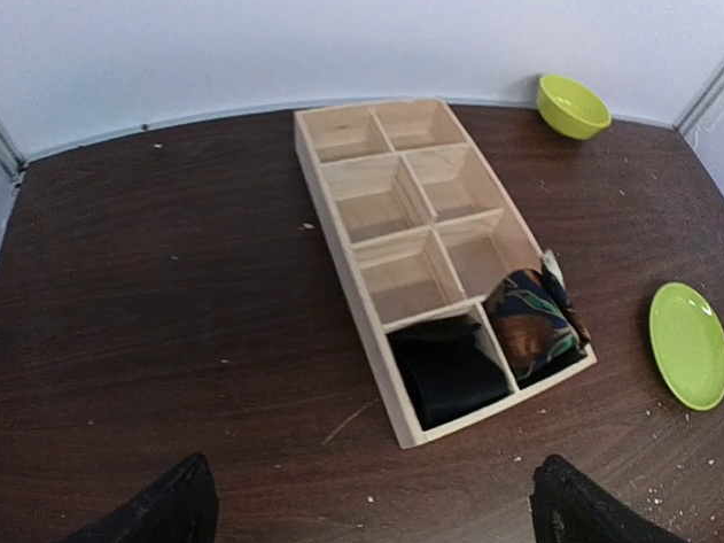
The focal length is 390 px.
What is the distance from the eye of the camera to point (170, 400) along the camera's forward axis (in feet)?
0.871

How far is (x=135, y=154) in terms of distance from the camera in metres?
0.383

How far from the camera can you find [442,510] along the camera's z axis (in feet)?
0.808

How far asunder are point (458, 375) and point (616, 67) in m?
0.563

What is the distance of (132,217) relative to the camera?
34.1cm

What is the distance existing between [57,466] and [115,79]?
0.407m

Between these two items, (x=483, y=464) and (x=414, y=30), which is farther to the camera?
(x=414, y=30)

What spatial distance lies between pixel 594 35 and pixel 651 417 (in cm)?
50.0

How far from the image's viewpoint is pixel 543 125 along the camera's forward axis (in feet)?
1.571

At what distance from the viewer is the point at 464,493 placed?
0.254 meters

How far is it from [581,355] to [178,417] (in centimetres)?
31.4

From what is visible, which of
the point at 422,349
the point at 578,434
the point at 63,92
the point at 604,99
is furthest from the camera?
the point at 604,99

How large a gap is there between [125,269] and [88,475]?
18.6 centimetres

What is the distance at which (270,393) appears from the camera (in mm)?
279

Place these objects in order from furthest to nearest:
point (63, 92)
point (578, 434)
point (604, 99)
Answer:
point (604, 99)
point (63, 92)
point (578, 434)

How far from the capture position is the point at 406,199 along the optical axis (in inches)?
13.72

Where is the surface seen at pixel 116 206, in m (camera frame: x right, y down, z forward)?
(-0.257, -0.070, 0.346)

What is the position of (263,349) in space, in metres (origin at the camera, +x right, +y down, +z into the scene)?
(-0.078, 0.061, 0.294)

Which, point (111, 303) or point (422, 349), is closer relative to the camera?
point (422, 349)

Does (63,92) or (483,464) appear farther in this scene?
(63,92)

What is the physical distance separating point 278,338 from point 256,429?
0.246 feet

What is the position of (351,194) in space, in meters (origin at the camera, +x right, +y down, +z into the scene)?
(-0.010, -0.073, 0.363)

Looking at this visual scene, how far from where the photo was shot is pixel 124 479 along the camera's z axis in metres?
0.230
